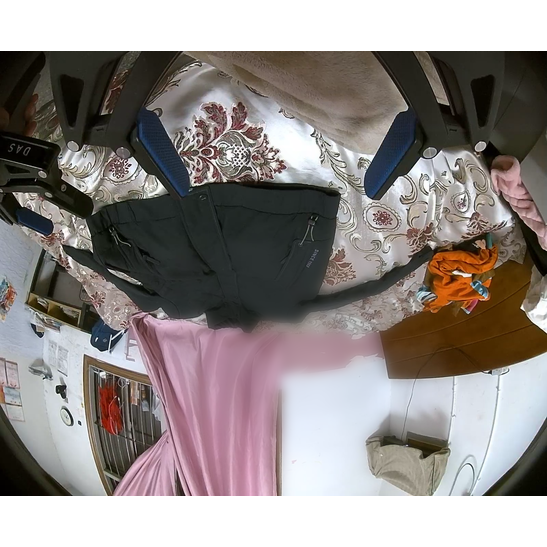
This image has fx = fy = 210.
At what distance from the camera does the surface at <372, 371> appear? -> 143.5 cm
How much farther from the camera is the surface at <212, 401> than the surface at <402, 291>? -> 38.7 cm
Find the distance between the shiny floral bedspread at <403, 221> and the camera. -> 32.4 cm
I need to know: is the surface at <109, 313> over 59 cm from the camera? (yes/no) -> yes
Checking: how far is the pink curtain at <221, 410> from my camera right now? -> 111.7 cm
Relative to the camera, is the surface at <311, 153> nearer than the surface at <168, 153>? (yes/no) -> no
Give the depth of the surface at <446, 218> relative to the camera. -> 37.6 cm
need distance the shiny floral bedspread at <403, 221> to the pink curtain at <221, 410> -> 147.6 cm
